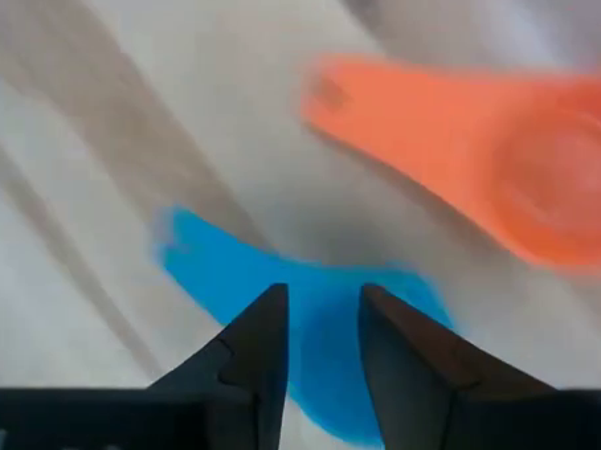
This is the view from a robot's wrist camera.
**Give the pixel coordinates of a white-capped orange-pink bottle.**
I don't see the white-capped orange-pink bottle anywhere in the frame.

